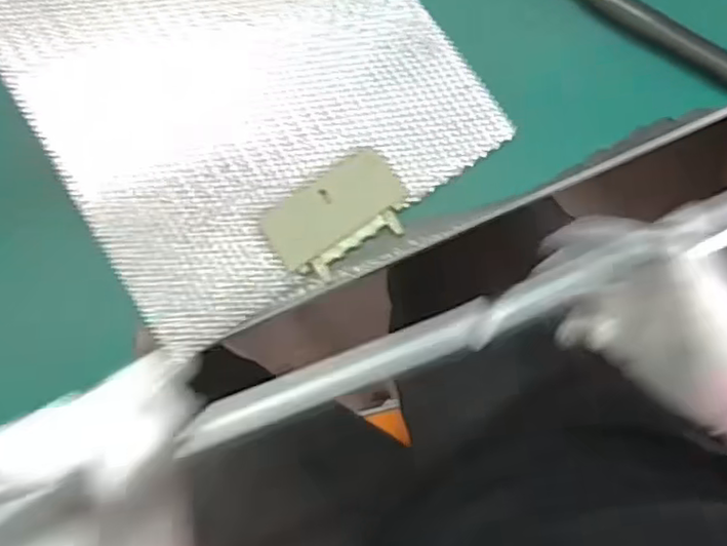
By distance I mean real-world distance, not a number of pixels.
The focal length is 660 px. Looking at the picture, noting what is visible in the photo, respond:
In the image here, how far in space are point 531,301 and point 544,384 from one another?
0.202 m

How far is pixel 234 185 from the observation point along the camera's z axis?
43.5 centimetres

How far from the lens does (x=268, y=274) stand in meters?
0.429

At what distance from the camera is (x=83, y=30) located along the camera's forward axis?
0.449 metres

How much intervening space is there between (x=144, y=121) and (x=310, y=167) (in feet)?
0.363

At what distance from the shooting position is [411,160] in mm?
424

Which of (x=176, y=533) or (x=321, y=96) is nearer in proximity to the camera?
(x=176, y=533)

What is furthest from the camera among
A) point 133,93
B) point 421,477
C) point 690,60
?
point 421,477

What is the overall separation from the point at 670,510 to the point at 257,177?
0.315 metres

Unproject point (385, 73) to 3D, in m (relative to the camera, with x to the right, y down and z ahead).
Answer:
(0.015, -0.135, 0.431)

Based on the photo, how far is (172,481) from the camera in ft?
1.059

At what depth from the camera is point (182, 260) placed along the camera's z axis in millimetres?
431

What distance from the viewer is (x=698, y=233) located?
1.106 ft

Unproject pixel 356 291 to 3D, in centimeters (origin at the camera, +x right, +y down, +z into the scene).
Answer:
(-0.6, 2.1, 106.1)

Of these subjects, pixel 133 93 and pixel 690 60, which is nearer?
pixel 690 60

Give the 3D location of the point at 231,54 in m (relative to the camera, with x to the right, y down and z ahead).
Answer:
(-0.087, -0.148, 0.444)

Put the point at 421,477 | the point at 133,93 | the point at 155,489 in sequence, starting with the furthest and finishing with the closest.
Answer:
1. the point at 421,477
2. the point at 133,93
3. the point at 155,489

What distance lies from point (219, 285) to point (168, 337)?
0.132 ft

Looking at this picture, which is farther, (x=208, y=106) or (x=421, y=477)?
(x=421, y=477)

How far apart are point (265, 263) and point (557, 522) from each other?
0.240 metres

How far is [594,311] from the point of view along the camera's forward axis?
0.405 m

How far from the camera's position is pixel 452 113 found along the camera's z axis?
1.384 ft

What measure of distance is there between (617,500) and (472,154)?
0.227 metres
